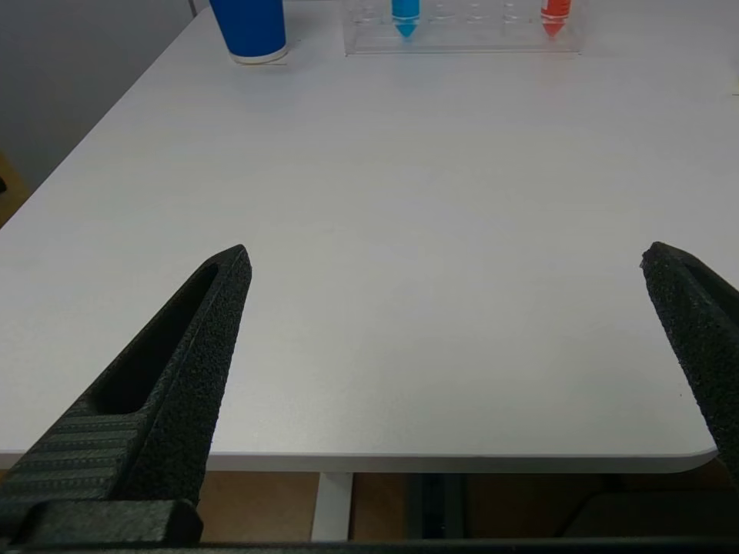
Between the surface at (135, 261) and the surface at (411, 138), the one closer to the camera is the surface at (135, 261).
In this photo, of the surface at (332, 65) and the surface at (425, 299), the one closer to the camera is the surface at (425, 299).
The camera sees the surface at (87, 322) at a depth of 312 millimeters.
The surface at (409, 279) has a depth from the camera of 310 millimeters.
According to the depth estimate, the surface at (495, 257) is 316 millimeters from the camera.
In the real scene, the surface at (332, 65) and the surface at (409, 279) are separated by 289 millimeters, point to point.
